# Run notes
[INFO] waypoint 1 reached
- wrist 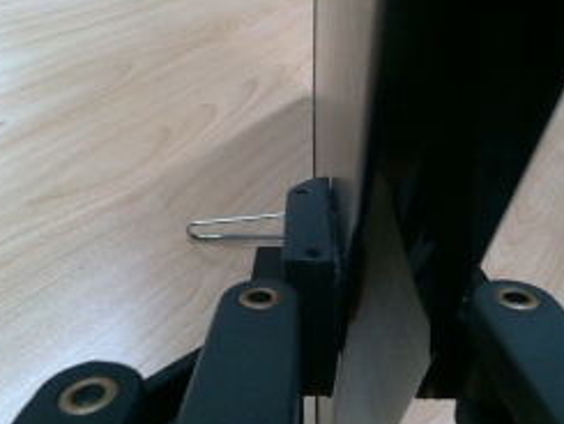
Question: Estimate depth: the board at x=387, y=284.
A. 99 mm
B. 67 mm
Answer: B

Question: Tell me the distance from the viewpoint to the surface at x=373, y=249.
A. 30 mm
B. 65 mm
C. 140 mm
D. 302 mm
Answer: B

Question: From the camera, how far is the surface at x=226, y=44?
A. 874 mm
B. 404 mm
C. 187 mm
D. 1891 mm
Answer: B

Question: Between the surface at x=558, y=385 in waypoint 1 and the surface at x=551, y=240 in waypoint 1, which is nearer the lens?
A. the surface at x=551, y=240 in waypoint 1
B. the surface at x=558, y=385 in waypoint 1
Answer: B

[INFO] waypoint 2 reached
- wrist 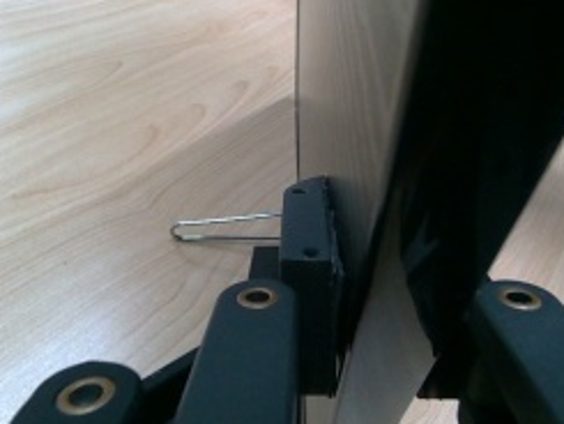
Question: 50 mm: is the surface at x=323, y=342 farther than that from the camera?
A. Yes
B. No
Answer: A

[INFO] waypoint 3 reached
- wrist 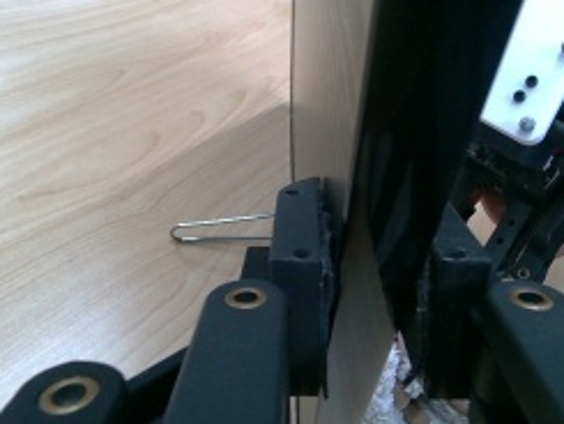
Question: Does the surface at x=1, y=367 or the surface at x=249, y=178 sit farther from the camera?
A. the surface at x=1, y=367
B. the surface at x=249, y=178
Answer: B

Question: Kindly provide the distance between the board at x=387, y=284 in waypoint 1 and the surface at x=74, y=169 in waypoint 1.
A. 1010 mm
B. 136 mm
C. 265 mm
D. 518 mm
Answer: C

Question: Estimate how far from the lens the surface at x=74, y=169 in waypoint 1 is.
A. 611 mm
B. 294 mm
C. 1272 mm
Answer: B

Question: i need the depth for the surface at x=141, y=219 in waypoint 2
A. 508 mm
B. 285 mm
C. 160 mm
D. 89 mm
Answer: B

